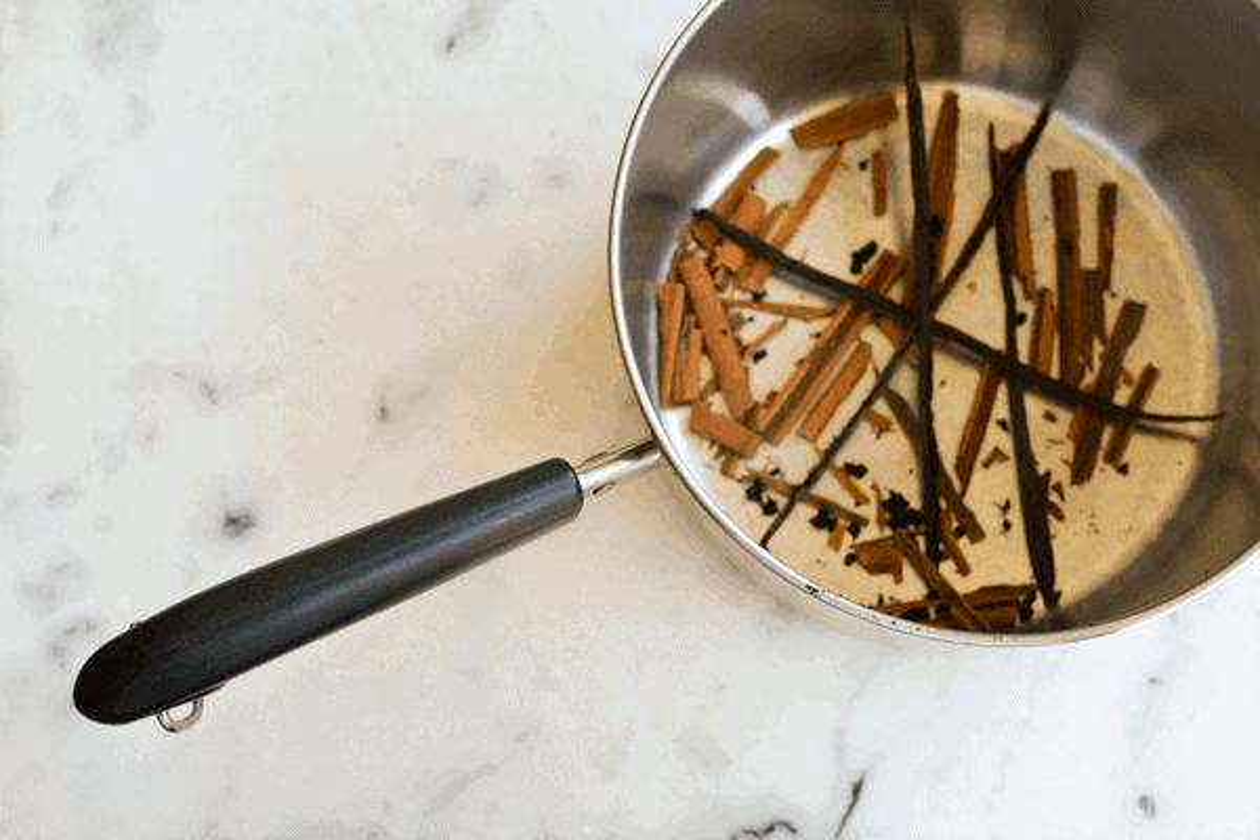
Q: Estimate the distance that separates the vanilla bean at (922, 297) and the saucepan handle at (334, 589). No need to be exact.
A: 21 centimeters
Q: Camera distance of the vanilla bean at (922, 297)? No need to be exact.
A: 35 centimeters
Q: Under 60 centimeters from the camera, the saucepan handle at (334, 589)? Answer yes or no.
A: yes
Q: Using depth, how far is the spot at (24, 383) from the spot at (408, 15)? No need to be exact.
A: 17 centimeters
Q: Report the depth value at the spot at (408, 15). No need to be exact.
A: 36 centimeters
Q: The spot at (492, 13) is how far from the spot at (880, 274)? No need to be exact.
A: 15 centimeters
